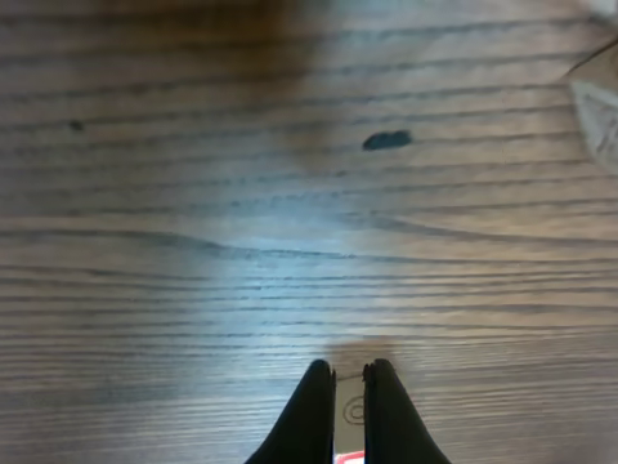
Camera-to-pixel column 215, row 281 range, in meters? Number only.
0.135

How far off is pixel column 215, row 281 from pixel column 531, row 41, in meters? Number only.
0.112

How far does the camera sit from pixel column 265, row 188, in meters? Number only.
0.119

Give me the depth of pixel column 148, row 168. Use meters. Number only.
0.114

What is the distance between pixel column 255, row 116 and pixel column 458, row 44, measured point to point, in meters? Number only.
0.054

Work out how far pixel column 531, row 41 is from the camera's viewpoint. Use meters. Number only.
0.101

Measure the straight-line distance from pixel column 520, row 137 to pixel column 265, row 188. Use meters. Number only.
0.074

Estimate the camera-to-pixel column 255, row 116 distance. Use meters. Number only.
0.108

